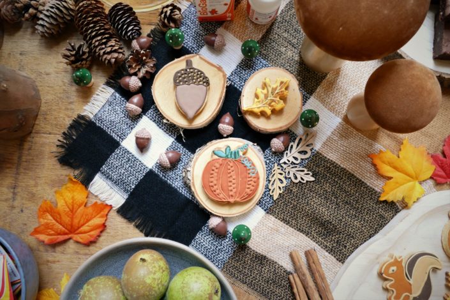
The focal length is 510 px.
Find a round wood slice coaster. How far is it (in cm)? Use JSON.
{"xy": [201, 166], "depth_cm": 59.4}
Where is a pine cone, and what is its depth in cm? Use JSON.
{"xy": [76, 55], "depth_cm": 60.5}
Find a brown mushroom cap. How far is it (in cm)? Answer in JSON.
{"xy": [403, 96], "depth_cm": 52.4}
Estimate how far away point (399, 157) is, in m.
0.610
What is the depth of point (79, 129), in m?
0.613
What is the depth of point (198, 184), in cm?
59.2
